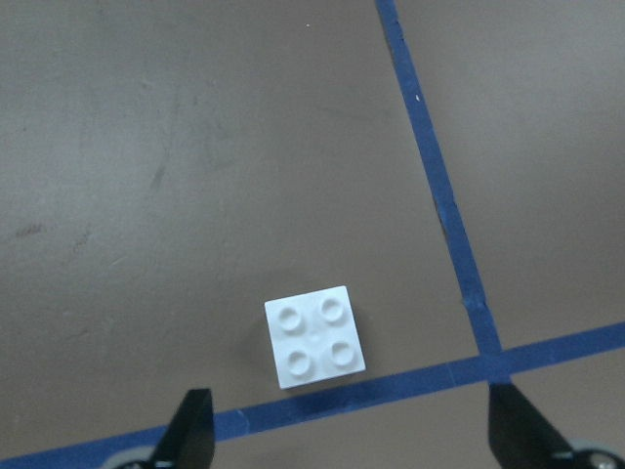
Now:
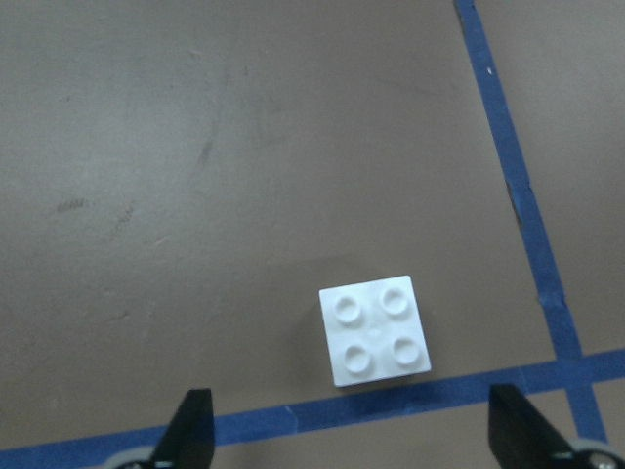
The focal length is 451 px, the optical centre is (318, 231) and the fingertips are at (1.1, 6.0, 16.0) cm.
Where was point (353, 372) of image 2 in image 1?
[295, 375]
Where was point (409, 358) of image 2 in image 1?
[345, 359]
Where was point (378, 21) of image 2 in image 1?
[316, 53]
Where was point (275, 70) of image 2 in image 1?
[223, 99]
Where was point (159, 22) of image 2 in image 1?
[112, 55]
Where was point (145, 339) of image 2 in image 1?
[103, 354]
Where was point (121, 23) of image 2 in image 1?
[75, 56]
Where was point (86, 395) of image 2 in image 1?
[47, 409]
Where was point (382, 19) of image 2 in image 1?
[320, 51]
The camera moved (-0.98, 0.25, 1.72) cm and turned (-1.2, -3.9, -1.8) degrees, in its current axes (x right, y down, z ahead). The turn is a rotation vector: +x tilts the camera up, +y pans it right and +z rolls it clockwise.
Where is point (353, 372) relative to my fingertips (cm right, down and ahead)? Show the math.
Match in image 1: (295, 375)
Lens distortion: small
With the camera's turn undone = (295, 375) rotated by (1.2, 3.9, 1.8) degrees = (321, 364)
Disparity in x = 321 − 353 = -32 px
Pixels from centre = 321 − 318 = 3 px
Depth = (focal length × move right − pixels from centre × move ahead) ÷ disparity = (451 × (-0.98) − 3 × 1.72) ÷ (-32) = (-441.98 − 5.16) ÷ (-32) = -447.14 ÷ (-32) = 14.0 cm
Right of the camera = (x − centre x) × depth ÷ focal length = (353 − 318) × 14.0 ÷ 451 = 1.1 cm
Down from the camera = (y − centre y) × depth ÷ focal length = (372 − 231) × 14.0 ÷ 451 = 4.4 cm
From the fingertips = (right, down, depth) − fingertips = (1.1, 4.4, 14.0) − (1.1, 6.0, 16.0) = (0.0, -1.6, -2.0) cm
Between the fingers? no
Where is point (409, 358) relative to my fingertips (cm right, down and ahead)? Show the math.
Match in image 1: (345, 359)
Lens distortion: small
With the camera's turn undone = (345, 359) rotated by (1.2, 3.9, 1.8) degrees = (372, 351)
Disparity in x = 372 − 409 = -37 px
Pixels from centre = 372 − 318 = 54 px
Depth = (focal length × move right − pixels from centre × move ahead) ÷ disparity = (451 × (-0.98) − 54 × 1.72) ÷ (-37) = (-441.98 − 92.88) ÷ (-37) = -534.86 ÷ (-37) = 14.5 cm
Right of the camera = (x − centre x) × depth ÷ focal length = (409 − 318) × 14.5 ÷ 451 = 2.9 cm
Down from the camera = (y − centre y) × depth ÷ focal length = (358 − 231) × 14.5 ÷ 451 = 4.1 cm
From the fingertips = (right, down, depth) − fingertips = (2.9, 4.1, 14.5) − (1.1, 6.0, 16.0) = (1.8, -1.9, -1.5) cm
Between the fingers? no
